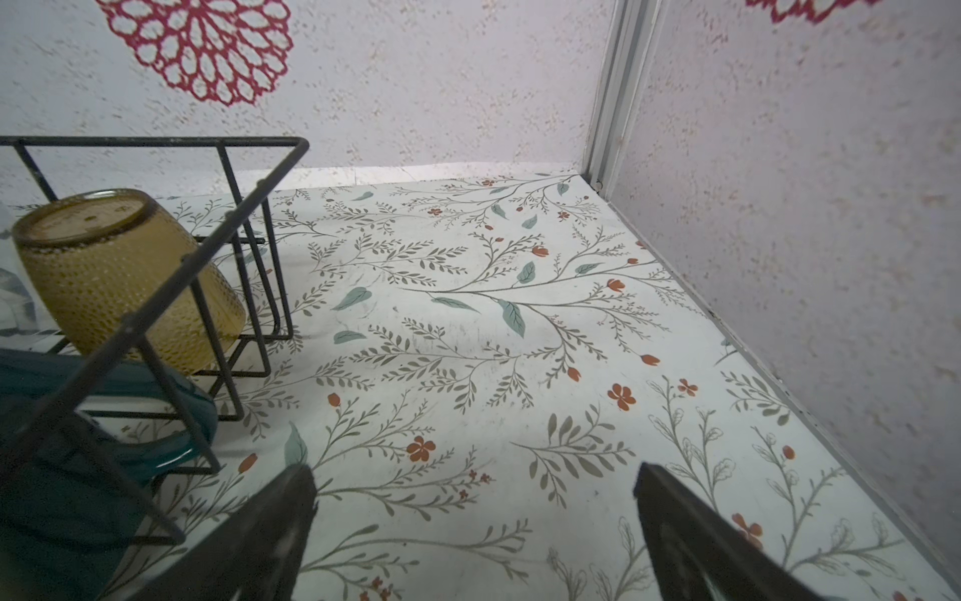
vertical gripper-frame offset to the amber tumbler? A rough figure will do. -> 38 mm up
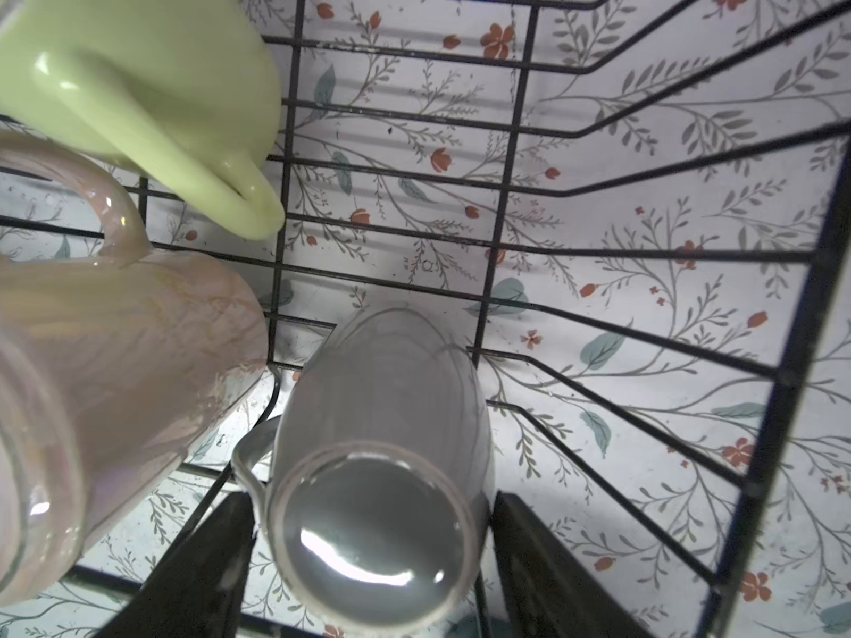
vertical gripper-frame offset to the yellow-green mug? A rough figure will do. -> 96 mm up
